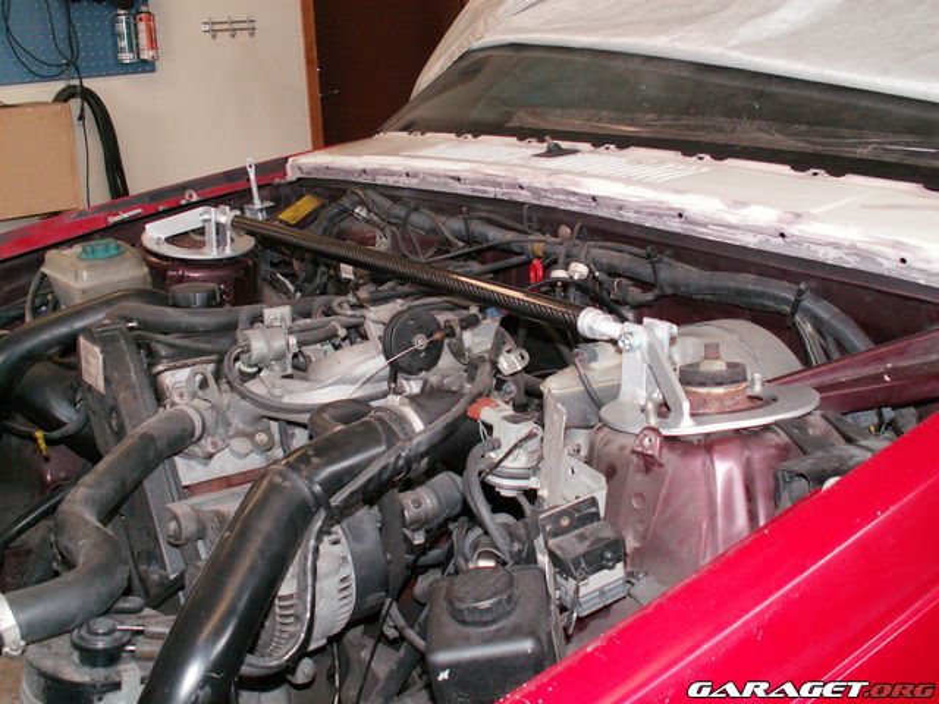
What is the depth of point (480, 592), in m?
0.769
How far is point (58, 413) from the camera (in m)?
1.230
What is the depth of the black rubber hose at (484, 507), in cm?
87.0
